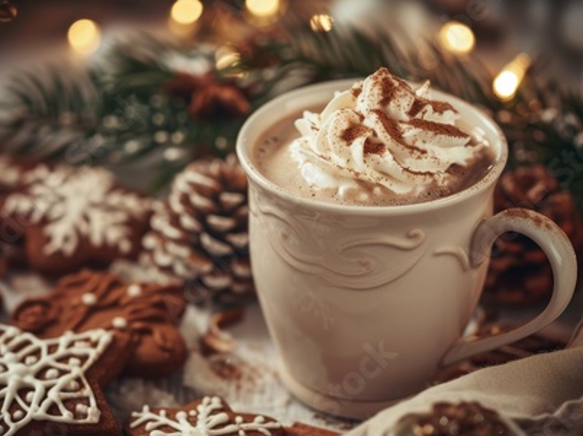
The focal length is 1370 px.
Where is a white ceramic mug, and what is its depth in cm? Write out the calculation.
Location: (379, 274)
Endpoints: (254, 274), (576, 268)
Size in the image = √((576 - 254)² + (274 - 268)²) = 322 px
Real size ≈ 11.3 cm
Depth = focal length × real size / size in the image = 1370 × 11.3 / 322 = 48.1 cm
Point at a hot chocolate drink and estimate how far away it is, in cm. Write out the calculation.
Location: (373, 147)
Endpoints: (254, 152), (486, 147)
Size in the image = √((486 - 254)² + (152 - 147)²) = 232 px
Real size ≈ 8.1 cm
Depth = focal length × real size / size in the image = 1370 × 8.1 / 232 = 47.8 cm
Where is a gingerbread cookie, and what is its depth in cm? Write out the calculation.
Location: (113, 313)
Endpoints: (25, 300), (180, 333)
Size in the image = √((180 - 25)² + (333 - 300)²) = 158 px
Real size ≈ 6.2 cm
Depth = focal length × real size / size in the image = 1370 × 6.2 / 158 = 53.8 cm
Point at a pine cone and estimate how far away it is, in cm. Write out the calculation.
Location: (203, 232)
Endpoints: (202, 302), (205, 161)
Size in the image = √((205 - 202)² + (302 - 161)²) = 141 px
Real size ≈ 5.8 cm
Depth = focal length × real size / size in the image = 1370 × 5.8 / 141 = 56.4 cm
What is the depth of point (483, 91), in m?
0.579
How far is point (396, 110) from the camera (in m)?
0.480
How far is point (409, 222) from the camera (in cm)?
45.6
